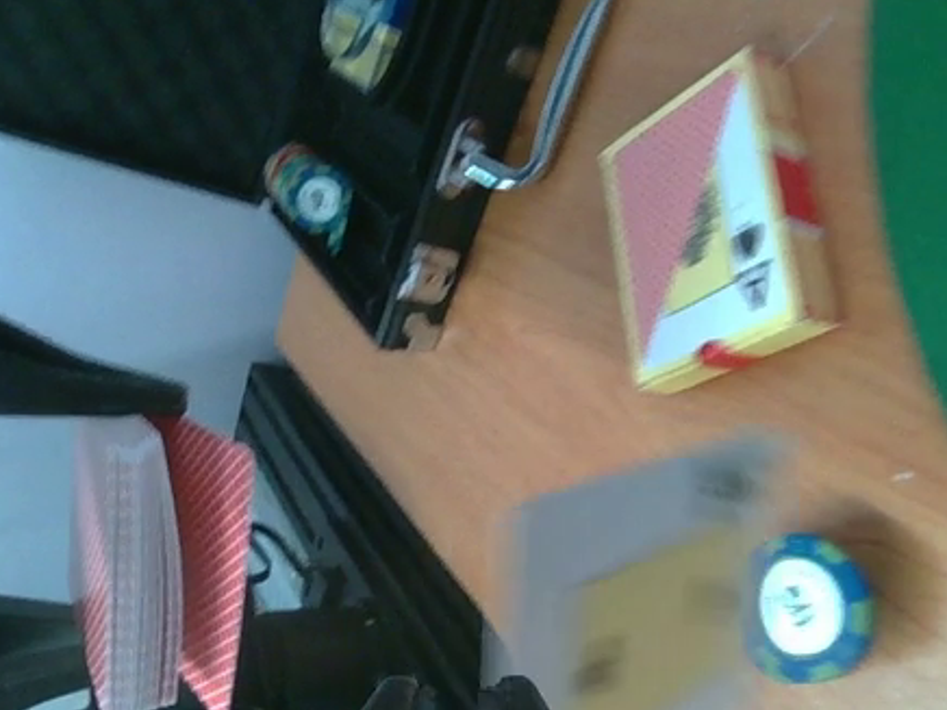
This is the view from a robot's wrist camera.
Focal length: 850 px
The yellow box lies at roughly 26.0 cm from the camera.
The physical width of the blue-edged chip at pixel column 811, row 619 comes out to 3.5 cm.
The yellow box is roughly 7.0 cm across.
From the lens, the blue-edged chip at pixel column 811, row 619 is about 22.8 cm away.
